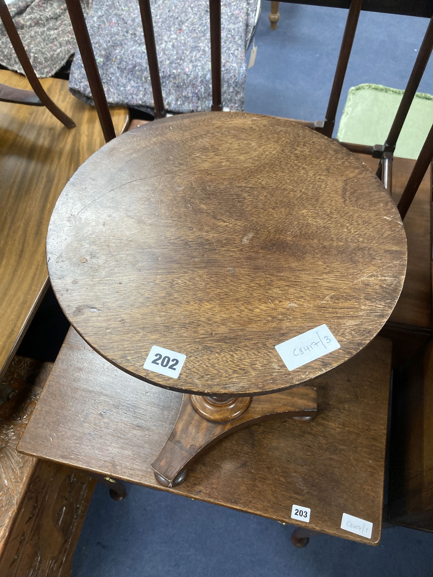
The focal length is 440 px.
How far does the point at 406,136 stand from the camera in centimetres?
165

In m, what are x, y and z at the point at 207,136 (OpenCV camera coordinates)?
(-0.02, -0.28, 0.82)

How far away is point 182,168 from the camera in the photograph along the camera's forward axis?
2.57 ft

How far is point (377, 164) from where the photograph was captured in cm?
136

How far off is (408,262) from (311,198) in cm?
60

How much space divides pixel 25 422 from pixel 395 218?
0.95 m

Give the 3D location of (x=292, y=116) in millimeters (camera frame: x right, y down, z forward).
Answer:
(347, -784, 2023)

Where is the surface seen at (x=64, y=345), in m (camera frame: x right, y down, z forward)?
(-0.37, 0.14, 1.08)

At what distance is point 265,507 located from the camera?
2.98 feet

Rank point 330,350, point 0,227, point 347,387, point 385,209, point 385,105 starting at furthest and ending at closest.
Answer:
point 385,105
point 0,227
point 347,387
point 385,209
point 330,350

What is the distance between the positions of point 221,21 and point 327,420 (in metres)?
1.16

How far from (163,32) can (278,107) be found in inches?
29.5

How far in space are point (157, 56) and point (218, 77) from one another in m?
0.23

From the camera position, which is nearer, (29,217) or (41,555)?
(41,555)

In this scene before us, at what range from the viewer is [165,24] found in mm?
1476

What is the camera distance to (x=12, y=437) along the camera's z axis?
3.50 ft

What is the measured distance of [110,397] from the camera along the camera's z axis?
102 cm

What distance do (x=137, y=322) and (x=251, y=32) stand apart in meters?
1.25

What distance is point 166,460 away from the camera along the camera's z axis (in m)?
0.90

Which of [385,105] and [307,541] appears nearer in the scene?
[307,541]

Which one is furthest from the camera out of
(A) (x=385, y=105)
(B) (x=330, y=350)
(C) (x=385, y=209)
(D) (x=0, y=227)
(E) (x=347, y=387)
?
(A) (x=385, y=105)

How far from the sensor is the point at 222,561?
1173mm

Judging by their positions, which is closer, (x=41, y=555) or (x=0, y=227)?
(x=41, y=555)
